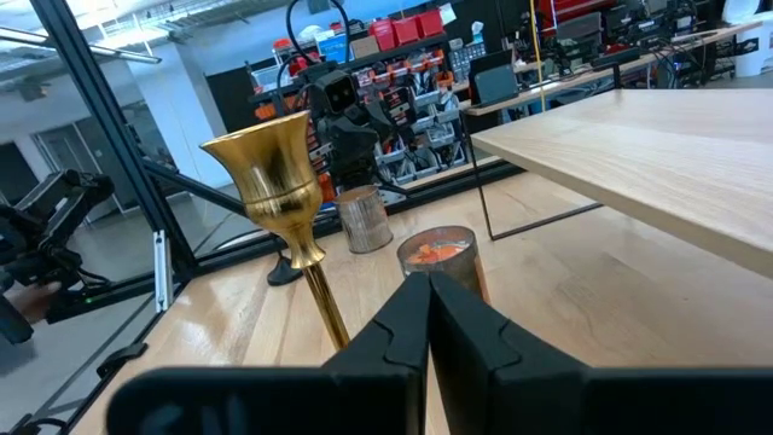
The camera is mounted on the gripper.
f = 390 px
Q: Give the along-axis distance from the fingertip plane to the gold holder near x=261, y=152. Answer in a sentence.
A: Measured along the approach axis, the fingertips are short of the gold holder near x=261, y=152 by 0.011 metres.
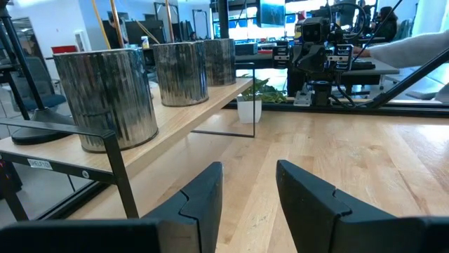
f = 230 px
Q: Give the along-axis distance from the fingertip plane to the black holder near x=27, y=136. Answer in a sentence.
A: Measured along the approach axis, the fingertips are short of the black holder near x=27, y=136 by 0.123 metres.
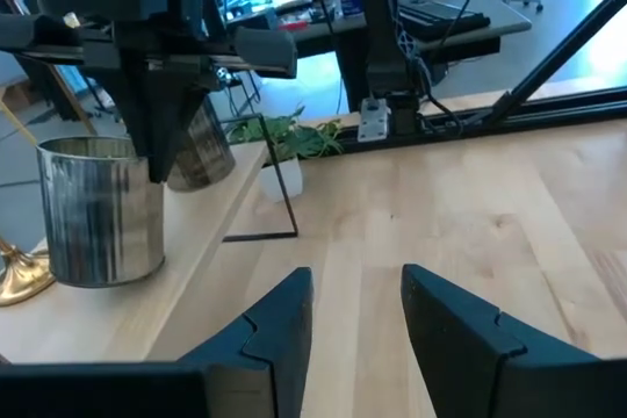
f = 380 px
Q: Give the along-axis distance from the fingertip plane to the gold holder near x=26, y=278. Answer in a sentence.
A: Measured along the approach axis, the fingertips are short of the gold holder near x=26, y=278 by 0.165 metres.
